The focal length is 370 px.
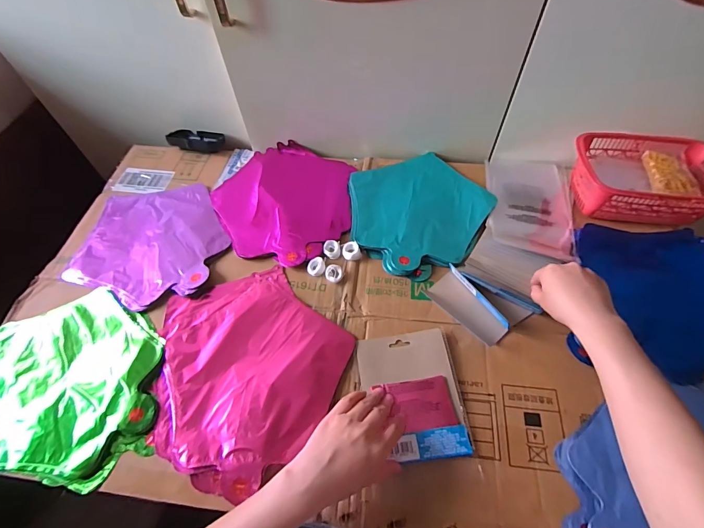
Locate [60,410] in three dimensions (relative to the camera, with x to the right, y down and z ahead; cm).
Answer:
(-36.0, 18.0, 44.7)

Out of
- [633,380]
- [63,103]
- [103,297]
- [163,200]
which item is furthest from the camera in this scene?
[63,103]

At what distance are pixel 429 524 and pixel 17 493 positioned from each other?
4.024 feet

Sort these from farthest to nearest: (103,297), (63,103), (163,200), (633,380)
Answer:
(63,103)
(163,200)
(103,297)
(633,380)

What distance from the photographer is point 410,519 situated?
39.4cm

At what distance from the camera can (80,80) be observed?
0.842m

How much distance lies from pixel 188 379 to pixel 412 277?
33.7 centimetres

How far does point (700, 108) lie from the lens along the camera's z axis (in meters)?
0.573

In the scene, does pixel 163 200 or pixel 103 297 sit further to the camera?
pixel 163 200

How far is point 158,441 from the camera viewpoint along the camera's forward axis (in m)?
0.431

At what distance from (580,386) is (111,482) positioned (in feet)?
1.870

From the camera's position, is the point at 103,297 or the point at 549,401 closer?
the point at 549,401

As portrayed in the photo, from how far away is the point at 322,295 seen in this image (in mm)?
538

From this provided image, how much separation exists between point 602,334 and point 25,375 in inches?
27.39

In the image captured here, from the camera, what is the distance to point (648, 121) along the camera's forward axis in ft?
1.941

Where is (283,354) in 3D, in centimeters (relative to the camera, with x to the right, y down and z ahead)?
(-9.0, 11.9, 47.9)

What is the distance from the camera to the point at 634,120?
592 millimetres

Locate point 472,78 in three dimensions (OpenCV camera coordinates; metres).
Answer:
(0.213, -0.327, 0.652)

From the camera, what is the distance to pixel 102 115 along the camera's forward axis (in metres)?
0.902

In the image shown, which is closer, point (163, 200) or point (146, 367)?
point (146, 367)

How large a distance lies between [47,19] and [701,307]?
1263mm

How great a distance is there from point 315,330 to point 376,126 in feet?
1.355

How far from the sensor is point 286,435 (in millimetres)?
424
